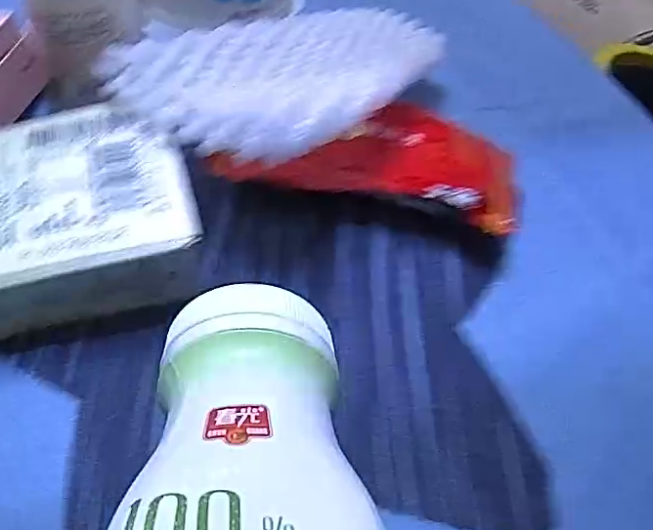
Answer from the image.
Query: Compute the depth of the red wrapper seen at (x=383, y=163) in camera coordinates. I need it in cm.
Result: I'd say 22.6 cm.
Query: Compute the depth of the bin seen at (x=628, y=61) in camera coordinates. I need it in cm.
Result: I'd say 47.0 cm.
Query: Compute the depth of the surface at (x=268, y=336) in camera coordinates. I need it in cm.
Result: I'd say 12.1 cm.
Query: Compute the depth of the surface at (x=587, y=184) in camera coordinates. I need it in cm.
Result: I'd say 26.4 cm.
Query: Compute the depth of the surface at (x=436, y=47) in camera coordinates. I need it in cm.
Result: I'd say 26.3 cm.
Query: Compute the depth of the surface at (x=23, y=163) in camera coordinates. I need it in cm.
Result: I'd say 17.9 cm.
